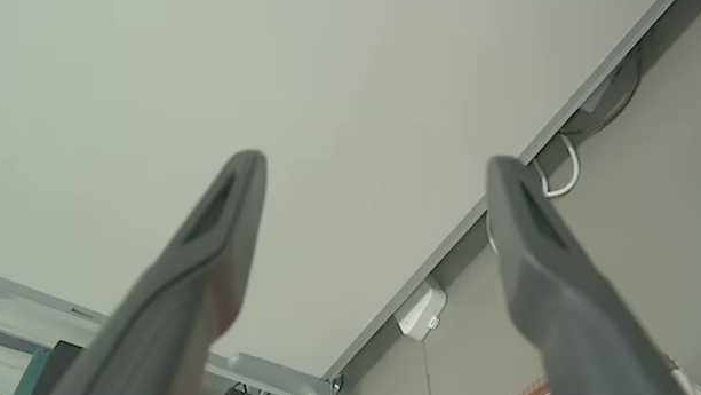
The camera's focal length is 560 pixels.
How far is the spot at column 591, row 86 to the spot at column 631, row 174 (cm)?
About 12.8 cm
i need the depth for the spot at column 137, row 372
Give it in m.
About 0.067 m
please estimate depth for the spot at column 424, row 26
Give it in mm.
About 662 mm
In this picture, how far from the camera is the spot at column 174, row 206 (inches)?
About 31.4 in
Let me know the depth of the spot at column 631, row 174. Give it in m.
About 0.694 m
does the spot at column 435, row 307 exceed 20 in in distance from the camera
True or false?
True
